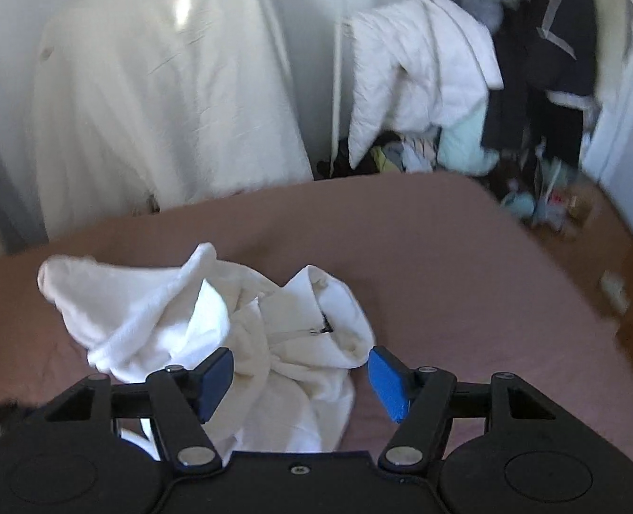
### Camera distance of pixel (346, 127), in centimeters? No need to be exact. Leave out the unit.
121

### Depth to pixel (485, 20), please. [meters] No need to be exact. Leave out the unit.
0.93

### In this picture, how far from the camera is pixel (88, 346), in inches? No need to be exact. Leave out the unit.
20

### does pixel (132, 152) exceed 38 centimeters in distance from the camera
yep

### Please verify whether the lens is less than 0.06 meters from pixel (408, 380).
nope

